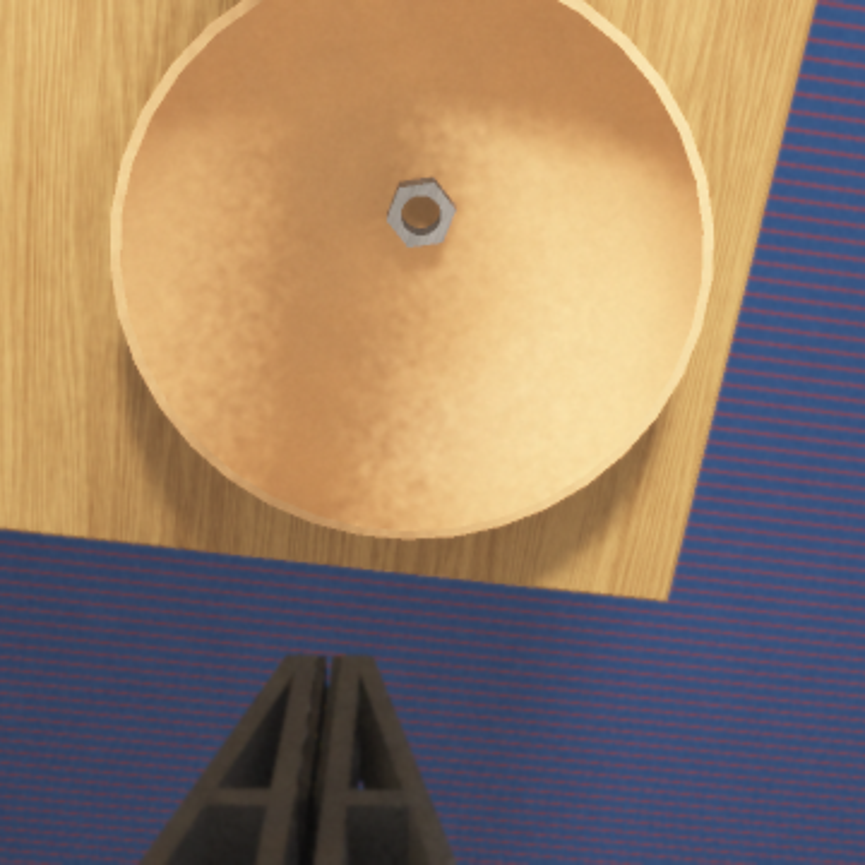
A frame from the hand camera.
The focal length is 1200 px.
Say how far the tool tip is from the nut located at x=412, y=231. About 9.8 in.
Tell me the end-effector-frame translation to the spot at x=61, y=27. Left: 3.9 in, then up: 2.8 in, then forward: 10.2 in.
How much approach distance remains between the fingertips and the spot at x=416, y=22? About 9.5 in.
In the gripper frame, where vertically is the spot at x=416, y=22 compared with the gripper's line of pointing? Up: 2.8 in.
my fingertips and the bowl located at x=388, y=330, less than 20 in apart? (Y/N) Y.
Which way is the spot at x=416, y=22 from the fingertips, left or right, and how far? Right: 0.4 in.
